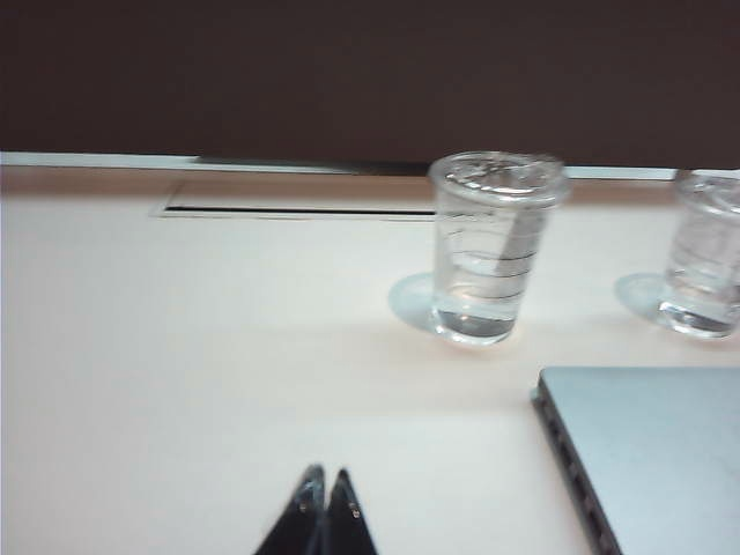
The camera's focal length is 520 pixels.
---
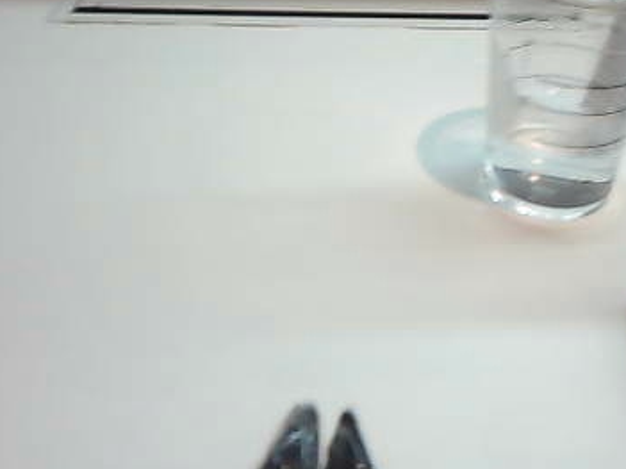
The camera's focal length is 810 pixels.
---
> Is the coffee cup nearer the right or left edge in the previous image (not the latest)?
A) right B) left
A
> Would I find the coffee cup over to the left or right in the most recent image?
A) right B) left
A
